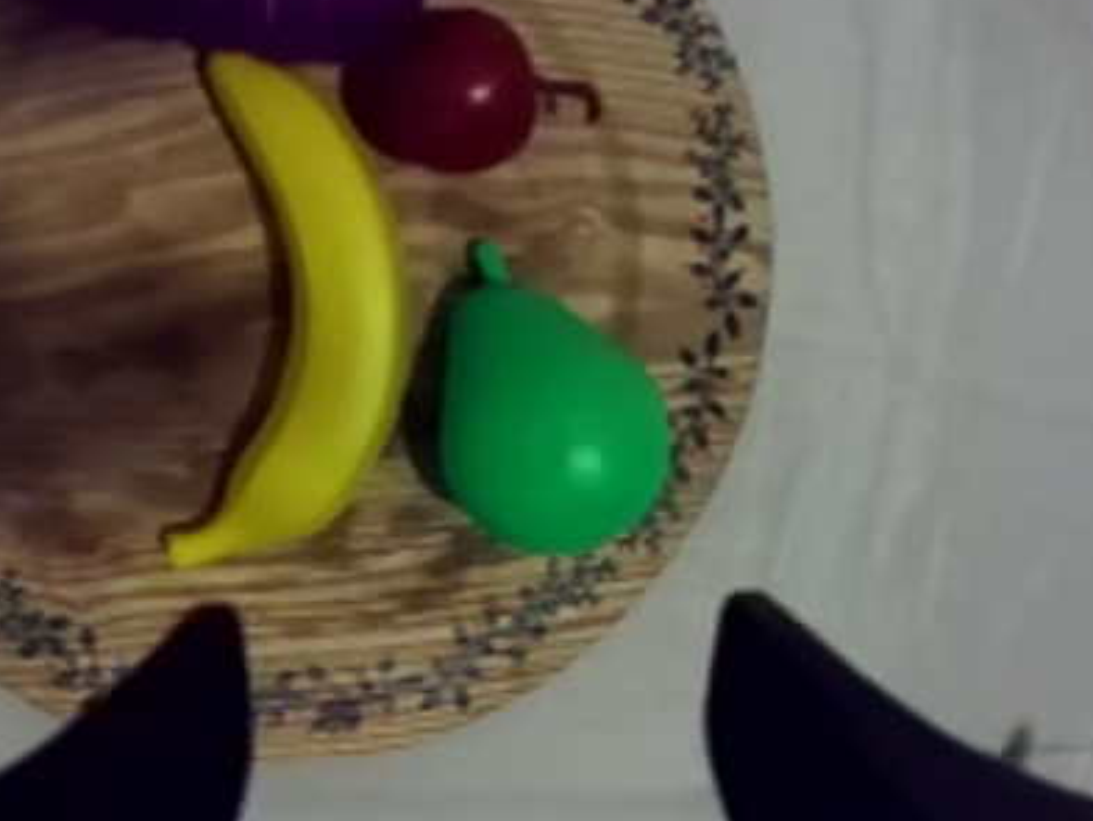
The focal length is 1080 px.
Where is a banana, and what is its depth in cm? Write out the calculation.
Location: (310, 301)
Edges: (277, 544), (317, 95)
Apparent size = √((317 - 277)² + (544 - 95)²) = 451 px
Physical size ≈ 13.2 cm
Distance = focal length × physical size / apparent size = 1080 × 13.2 / 451 = 31.6 cm
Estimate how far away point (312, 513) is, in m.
0.31
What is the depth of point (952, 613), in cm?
45.1
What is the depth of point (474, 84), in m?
0.29
